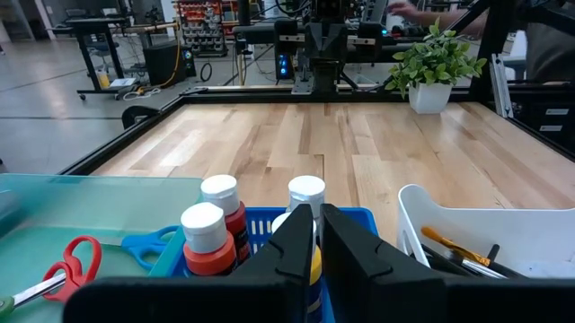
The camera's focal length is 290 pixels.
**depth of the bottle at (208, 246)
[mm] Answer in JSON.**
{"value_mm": 180}

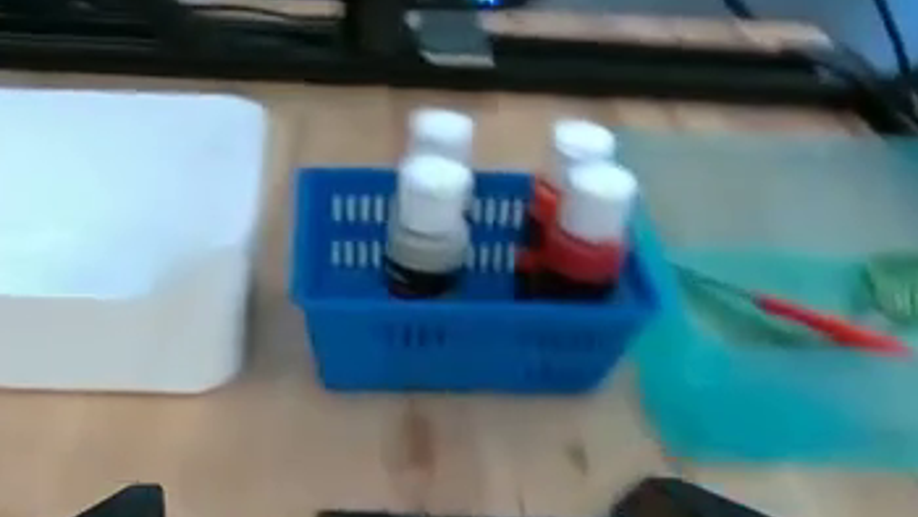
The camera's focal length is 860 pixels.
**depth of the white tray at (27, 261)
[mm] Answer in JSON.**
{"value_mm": 445}

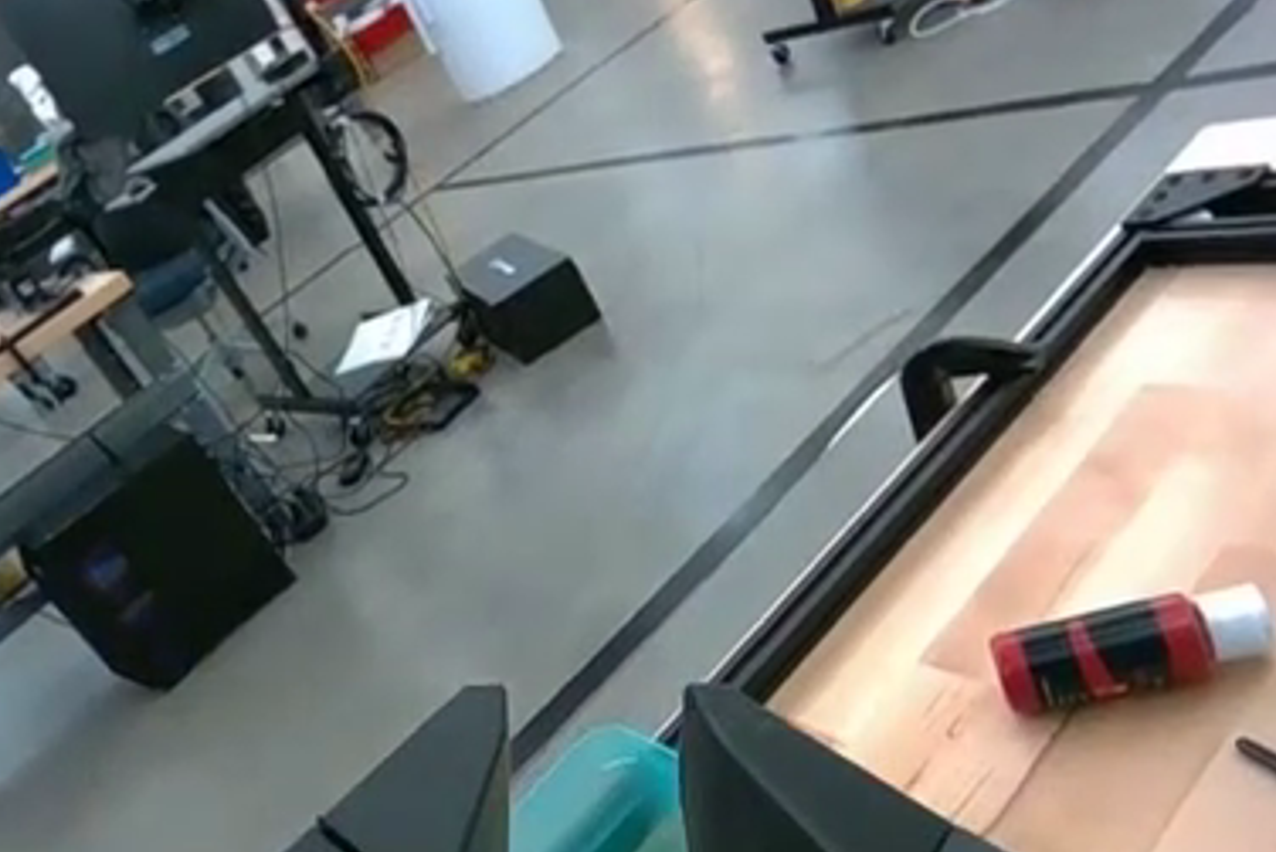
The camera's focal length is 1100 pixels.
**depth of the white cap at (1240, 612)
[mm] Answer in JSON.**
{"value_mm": 417}

